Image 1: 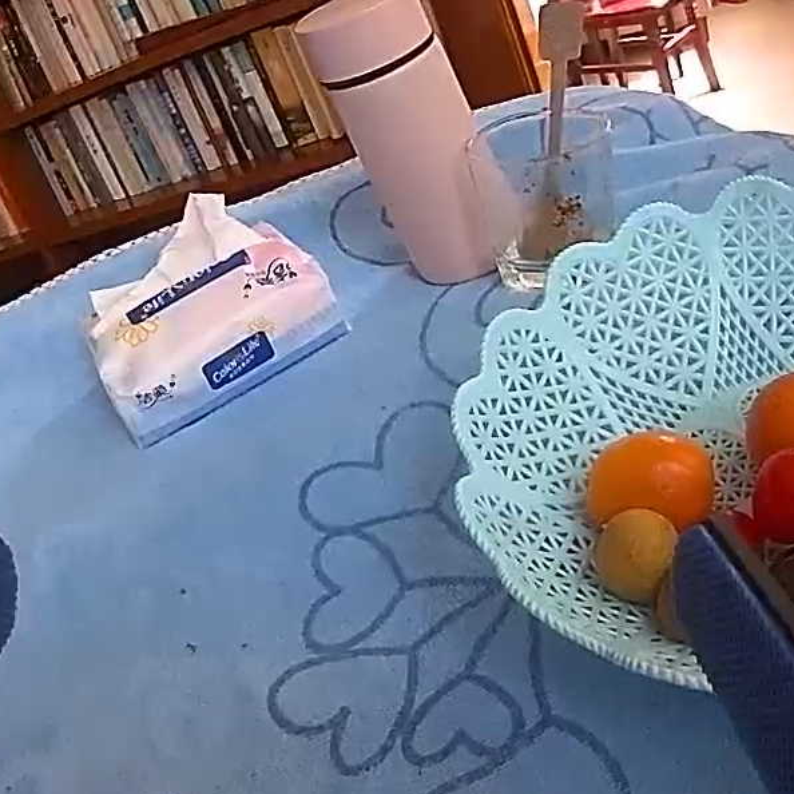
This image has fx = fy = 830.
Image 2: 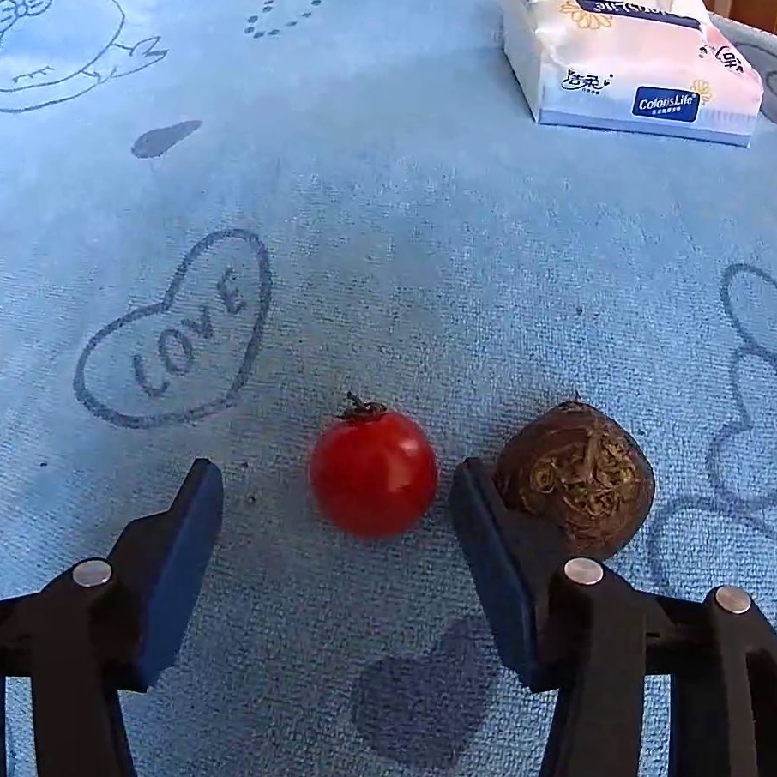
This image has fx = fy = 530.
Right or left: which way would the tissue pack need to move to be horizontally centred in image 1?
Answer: Right
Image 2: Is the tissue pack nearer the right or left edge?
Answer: Right
